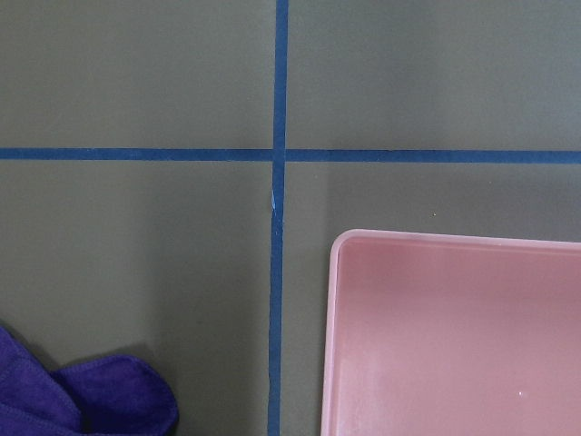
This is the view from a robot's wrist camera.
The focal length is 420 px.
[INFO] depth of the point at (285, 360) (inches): 13.6
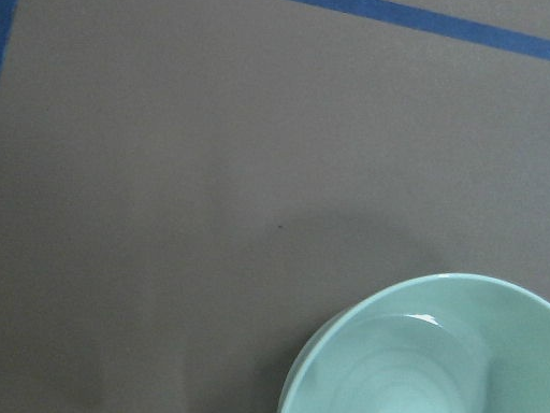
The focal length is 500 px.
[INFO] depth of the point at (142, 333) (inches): 7.2
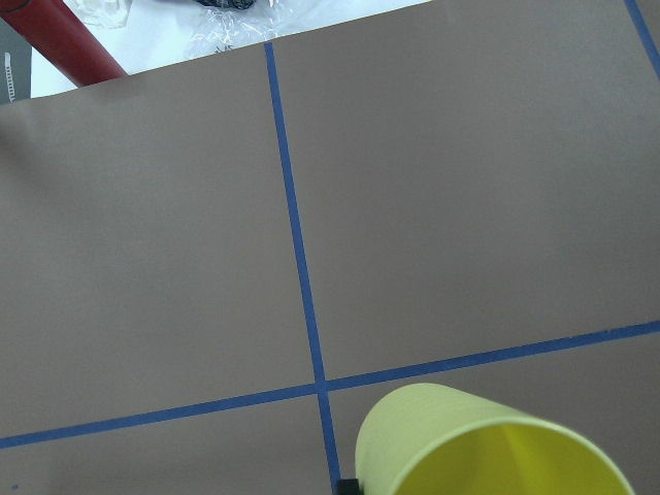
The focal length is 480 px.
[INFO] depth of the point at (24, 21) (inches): 20.7
